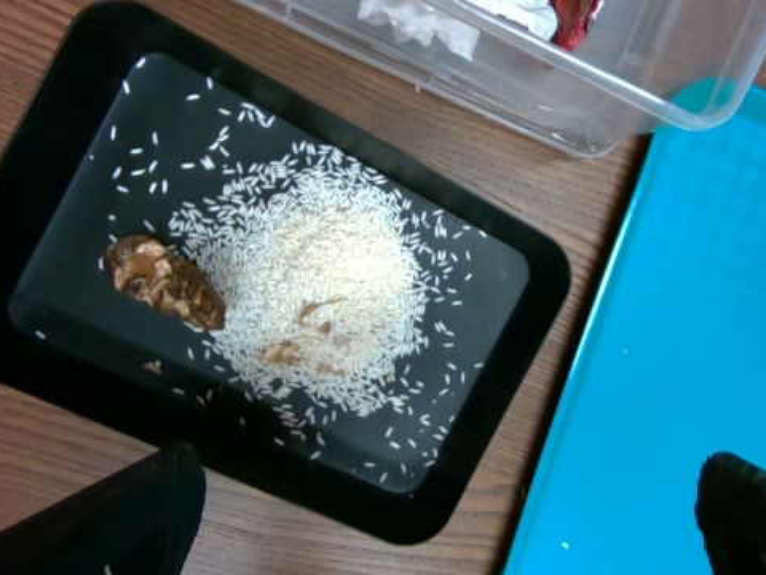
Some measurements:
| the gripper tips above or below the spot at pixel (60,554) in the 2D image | Above. |
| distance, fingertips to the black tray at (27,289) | 11.2 inches. |
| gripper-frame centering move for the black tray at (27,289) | Left by 8.8 inches, down by 1.8 inches. |
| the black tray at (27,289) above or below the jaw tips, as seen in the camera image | Above. |
